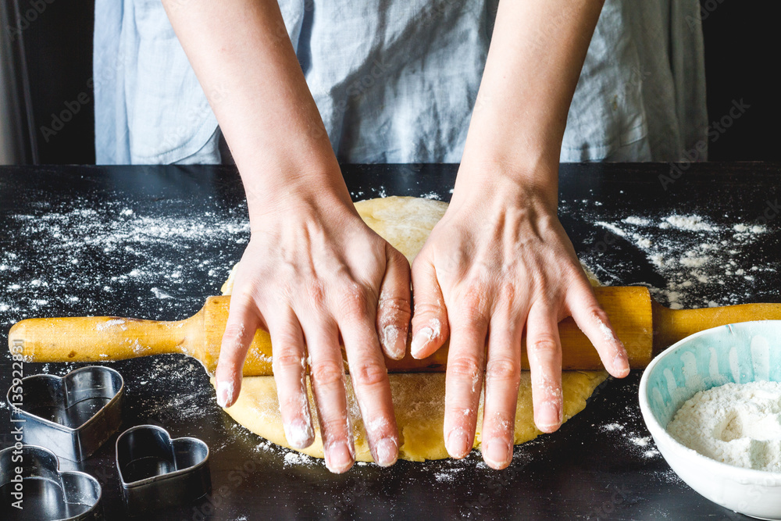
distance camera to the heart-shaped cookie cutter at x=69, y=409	0.59 meters
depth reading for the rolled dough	0.57 meters
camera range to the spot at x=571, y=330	0.56 meters
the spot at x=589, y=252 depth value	0.73 meters
